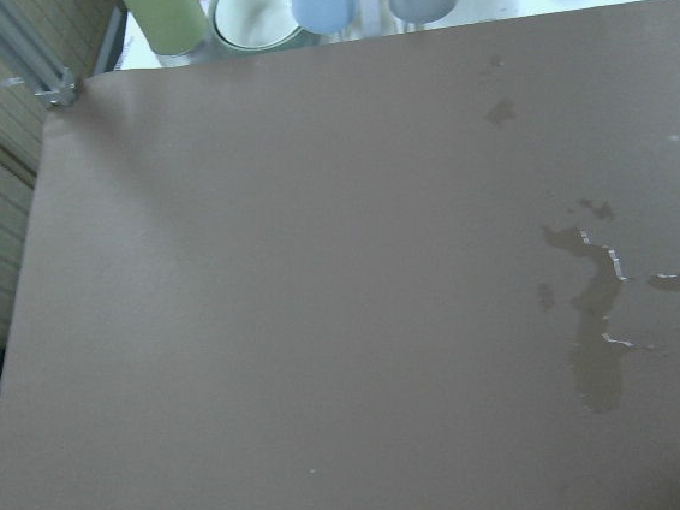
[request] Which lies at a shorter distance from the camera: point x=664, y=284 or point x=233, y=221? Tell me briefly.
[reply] Point x=664, y=284 is the nearer one.
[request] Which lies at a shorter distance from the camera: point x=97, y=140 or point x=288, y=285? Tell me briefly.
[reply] Point x=288, y=285 is the nearer one.
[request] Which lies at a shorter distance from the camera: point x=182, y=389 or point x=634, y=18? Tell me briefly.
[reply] Point x=182, y=389 is the nearer one.
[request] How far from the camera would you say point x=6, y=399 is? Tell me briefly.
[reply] It's 514 millimeters away.
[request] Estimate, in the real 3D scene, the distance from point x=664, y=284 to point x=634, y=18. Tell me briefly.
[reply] I get 291 millimeters.
